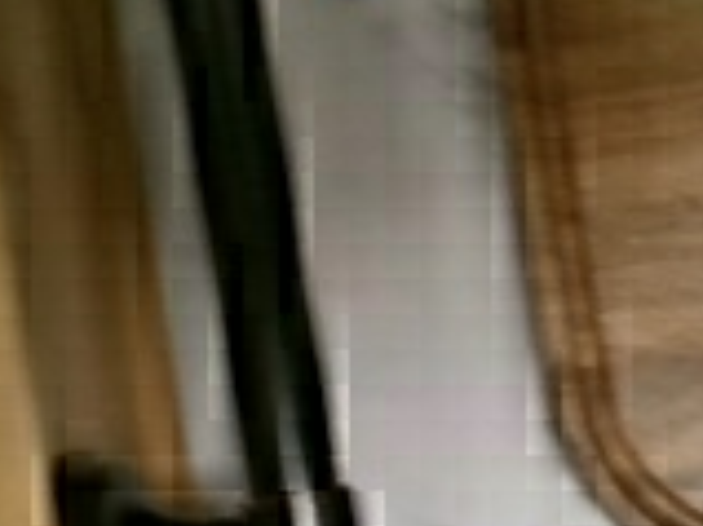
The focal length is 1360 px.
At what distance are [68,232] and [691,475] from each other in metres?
0.169

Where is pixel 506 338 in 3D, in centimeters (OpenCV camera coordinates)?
(4.3, 2.1, 37.3)

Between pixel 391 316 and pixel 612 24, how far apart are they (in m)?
0.099

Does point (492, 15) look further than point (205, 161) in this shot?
Yes

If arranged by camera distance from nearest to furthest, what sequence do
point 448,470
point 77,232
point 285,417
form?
point 285,417 < point 77,232 < point 448,470

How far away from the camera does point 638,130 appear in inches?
14.25

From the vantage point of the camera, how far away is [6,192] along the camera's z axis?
27.2cm

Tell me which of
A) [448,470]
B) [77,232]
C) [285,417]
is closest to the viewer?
[285,417]

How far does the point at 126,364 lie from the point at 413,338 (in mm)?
80

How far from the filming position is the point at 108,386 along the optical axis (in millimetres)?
332

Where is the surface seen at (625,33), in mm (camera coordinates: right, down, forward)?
(73, -62, 366)

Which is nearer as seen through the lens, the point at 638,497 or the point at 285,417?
the point at 285,417

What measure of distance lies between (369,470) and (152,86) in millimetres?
125

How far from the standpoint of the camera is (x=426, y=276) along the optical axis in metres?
0.378

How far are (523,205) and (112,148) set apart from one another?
0.111 m

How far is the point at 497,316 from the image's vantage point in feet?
1.229

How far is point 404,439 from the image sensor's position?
0.374 m

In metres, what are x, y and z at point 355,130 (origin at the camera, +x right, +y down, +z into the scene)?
(0.001, -0.037, 0.385)

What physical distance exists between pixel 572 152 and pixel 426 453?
91mm

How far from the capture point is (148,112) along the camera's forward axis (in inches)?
15.47

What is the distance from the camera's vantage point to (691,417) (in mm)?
351

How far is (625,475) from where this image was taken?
1.151 ft
